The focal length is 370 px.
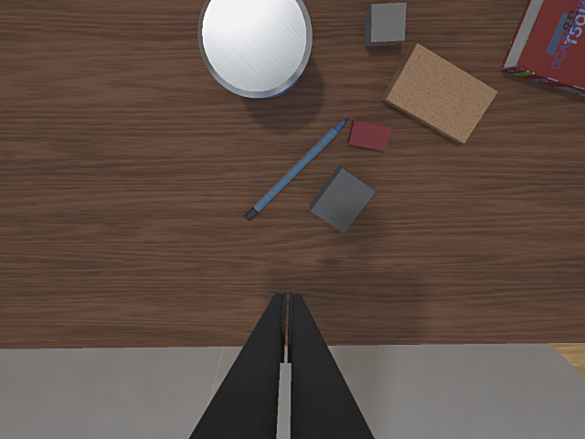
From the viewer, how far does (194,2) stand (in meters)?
0.325

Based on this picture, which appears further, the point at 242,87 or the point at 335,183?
the point at 335,183

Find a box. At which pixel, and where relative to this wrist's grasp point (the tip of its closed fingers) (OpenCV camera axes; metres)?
[439,93], offset (0.134, -0.149, 0.179)

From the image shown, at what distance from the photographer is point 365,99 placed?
1.154 feet

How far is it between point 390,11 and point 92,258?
1.242 feet

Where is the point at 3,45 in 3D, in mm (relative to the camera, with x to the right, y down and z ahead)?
(-262, -157, 334)

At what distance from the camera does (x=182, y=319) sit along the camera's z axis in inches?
16.76

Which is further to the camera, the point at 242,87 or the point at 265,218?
the point at 265,218

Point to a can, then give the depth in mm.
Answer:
(255, 44), 236 mm

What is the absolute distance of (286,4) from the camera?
0.750 ft

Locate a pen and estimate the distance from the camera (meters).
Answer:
(294, 170), 0.364 meters

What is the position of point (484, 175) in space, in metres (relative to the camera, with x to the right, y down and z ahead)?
(0.196, -0.045, 0.376)

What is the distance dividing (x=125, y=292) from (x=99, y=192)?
0.115 meters

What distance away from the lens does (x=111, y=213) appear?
38.5 centimetres

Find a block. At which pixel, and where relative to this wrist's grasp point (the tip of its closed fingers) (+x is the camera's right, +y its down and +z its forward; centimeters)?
(341, 198), offset (5.0, -5.6, 20.7)

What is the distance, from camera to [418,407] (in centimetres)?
63.7

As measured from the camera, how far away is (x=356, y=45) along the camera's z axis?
337mm

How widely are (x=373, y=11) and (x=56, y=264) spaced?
404 millimetres

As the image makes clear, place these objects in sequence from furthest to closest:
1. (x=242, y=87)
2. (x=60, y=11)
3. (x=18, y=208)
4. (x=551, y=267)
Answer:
(x=551, y=267) > (x=18, y=208) > (x=60, y=11) > (x=242, y=87)

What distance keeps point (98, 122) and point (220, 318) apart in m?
0.243

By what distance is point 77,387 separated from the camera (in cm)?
68.4
